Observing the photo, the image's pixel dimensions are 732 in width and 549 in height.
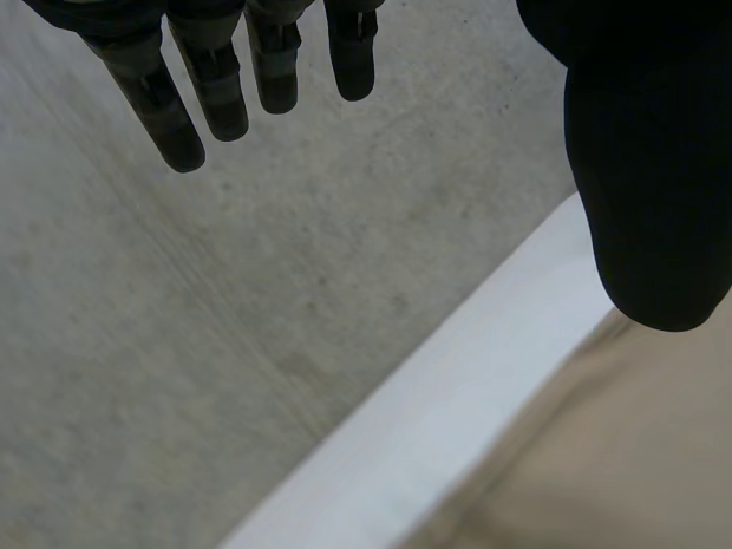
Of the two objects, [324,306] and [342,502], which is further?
[324,306]

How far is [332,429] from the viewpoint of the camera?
0.626m

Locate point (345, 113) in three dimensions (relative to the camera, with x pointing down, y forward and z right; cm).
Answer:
(-25.3, 72.9, -3.2)

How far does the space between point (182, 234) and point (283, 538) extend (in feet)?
1.245

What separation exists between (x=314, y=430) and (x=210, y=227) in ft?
0.997

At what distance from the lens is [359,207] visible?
70.8 cm

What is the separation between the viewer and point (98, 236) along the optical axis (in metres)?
0.561

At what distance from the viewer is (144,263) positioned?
575 millimetres

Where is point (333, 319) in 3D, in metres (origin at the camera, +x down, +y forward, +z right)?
(0.063, 0.657, -0.046)

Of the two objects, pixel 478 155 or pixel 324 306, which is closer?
pixel 324 306

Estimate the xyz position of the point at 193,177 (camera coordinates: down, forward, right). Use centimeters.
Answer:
(-13.0, 61.9, -23.1)

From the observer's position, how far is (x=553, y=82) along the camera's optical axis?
0.932 metres

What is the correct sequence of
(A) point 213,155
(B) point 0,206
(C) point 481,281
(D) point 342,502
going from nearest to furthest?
(D) point 342,502
(B) point 0,206
(A) point 213,155
(C) point 481,281

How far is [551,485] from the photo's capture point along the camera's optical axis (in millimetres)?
275

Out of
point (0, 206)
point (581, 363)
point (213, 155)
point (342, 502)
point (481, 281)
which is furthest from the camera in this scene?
point (481, 281)

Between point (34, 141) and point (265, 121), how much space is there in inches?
11.24

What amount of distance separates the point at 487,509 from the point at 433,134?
631mm

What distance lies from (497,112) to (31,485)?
34.56 inches

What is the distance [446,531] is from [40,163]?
591 millimetres

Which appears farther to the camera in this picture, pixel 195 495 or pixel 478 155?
pixel 478 155

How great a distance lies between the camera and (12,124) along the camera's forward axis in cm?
54.7

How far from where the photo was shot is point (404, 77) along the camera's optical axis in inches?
31.05

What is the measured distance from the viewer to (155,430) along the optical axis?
54.5 centimetres
